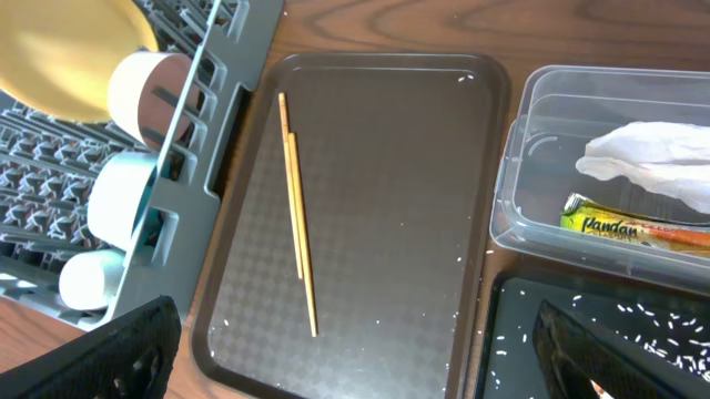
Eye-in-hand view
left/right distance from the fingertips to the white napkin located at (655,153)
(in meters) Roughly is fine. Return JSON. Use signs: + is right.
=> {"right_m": 0.25}
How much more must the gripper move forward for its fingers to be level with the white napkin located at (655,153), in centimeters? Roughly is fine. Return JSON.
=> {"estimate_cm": 22}
